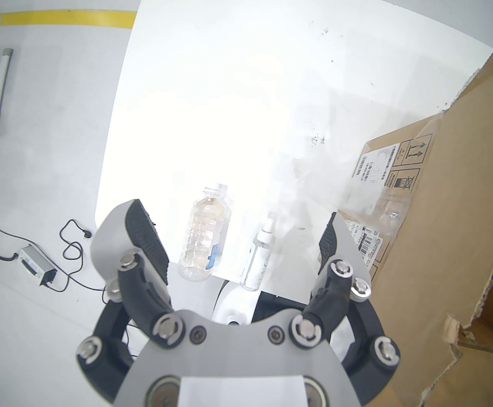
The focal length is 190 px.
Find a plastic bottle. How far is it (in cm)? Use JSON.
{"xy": [204, 239], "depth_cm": 37.9}
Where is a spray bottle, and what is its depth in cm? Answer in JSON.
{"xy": [259, 258], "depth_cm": 33.3}
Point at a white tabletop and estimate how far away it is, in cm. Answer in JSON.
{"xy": [232, 96], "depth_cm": 33.6}
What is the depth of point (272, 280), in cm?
37.4
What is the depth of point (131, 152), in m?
0.37
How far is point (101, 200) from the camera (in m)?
0.39
